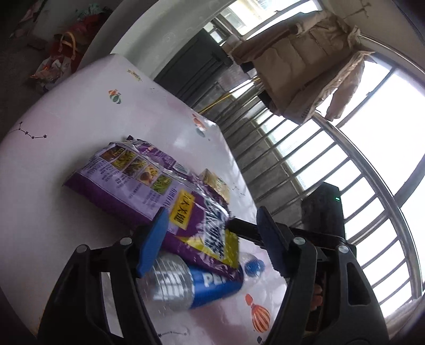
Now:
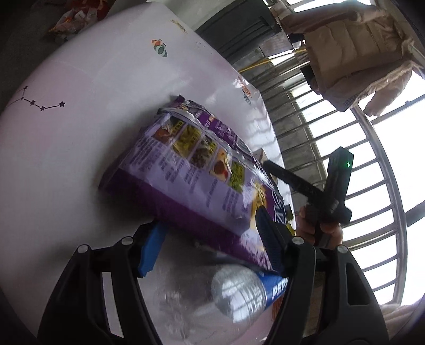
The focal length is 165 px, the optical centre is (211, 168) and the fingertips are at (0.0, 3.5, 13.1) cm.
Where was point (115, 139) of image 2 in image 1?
[78, 159]
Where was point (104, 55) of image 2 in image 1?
[72, 104]
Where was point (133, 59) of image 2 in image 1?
[93, 107]
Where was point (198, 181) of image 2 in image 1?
[126, 183]
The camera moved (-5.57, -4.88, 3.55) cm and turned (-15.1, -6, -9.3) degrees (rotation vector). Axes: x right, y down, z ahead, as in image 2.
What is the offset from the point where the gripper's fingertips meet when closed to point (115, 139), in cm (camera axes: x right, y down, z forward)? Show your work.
Same point in image 1: (78, 159)
Lens distortion: too large to triangulate
Estimated depth ≈ 11.6 cm
Right of the camera ≈ -7.8 cm
Down from the camera ≈ -2.4 cm
From the fingertips = (right, down, depth) - fingertips = (-7.8, -2.4, 11.6) - (0.0, 3.5, 13.1) = (-7.8, -5.9, -1.5) cm
Would the fingertips close on that exact spot? no
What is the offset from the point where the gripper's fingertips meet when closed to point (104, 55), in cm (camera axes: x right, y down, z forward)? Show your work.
Same point in image 1: (72, 104)
Lens distortion: too large to triangulate
Estimated depth ≈ 12.3 cm
Right of the camera ≈ -12.2 cm
Down from the camera ≈ -13.0 cm
From the fingertips = (right, down, depth) - fingertips = (-12.2, -13.0, 12.3) - (0.0, 3.5, 13.1) = (-12.2, -16.5, -0.8) cm
Would the fingertips close on that exact spot? no
